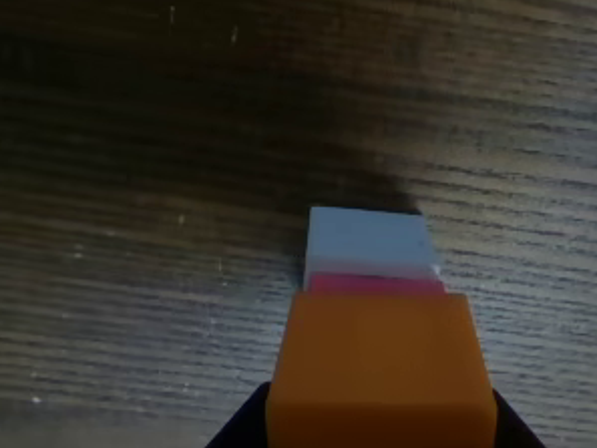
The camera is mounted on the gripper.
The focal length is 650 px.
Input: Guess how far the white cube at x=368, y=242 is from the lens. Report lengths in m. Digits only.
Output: 0.132
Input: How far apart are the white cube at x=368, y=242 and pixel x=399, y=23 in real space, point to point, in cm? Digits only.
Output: 4.6
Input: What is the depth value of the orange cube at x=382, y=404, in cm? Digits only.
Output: 7.9
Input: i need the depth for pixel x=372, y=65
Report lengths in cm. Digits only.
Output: 13.5
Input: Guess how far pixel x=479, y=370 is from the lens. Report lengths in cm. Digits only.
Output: 8.5
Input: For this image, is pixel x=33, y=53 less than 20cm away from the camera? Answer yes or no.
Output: Yes
